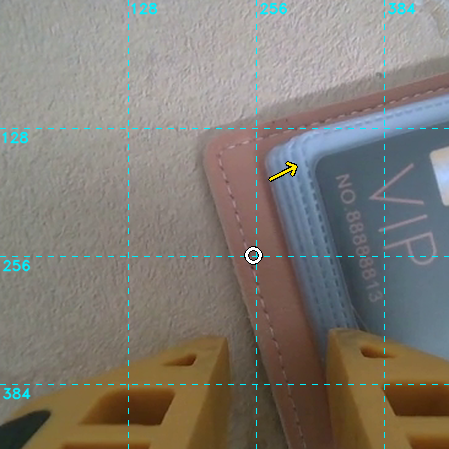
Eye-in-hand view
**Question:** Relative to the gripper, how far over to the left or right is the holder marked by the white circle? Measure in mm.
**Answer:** 5 mm to the left

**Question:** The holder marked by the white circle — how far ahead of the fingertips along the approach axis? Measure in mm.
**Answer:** 11 mm

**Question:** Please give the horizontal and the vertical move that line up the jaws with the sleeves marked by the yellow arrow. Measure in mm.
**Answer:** 4 mm to the right, then 32 mm up

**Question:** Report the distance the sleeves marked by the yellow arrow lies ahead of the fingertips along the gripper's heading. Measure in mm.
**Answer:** 17 mm

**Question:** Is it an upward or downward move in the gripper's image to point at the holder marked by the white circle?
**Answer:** up

